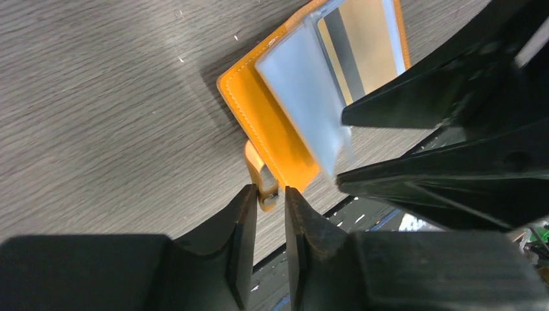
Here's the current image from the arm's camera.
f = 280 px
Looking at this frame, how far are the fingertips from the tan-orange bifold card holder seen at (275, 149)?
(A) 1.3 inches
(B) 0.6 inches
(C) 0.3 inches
(A) 1.3 inches
